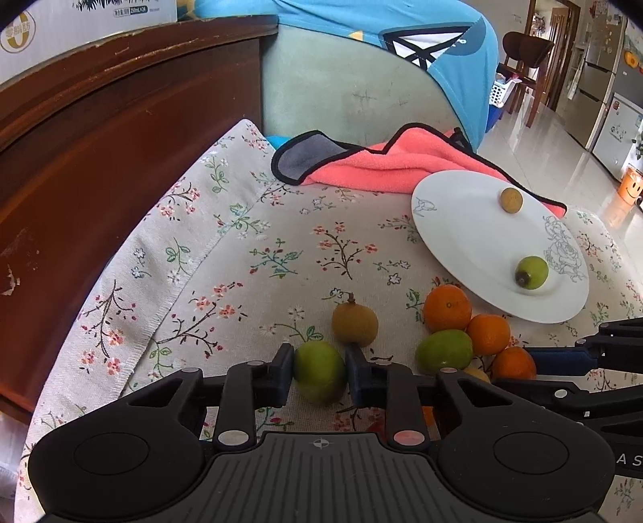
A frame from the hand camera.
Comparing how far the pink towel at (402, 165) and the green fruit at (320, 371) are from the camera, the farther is the pink towel.
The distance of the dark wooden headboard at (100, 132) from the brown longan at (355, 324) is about 8.2 inches.
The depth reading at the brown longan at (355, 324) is 6.7 inches.
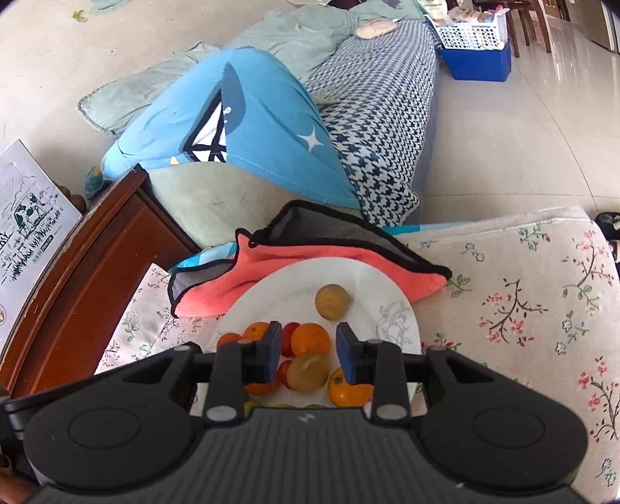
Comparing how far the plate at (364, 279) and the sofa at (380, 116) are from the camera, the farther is the sofa.
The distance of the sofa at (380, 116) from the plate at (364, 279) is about 14.2 inches.
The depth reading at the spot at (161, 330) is 14.7 inches.
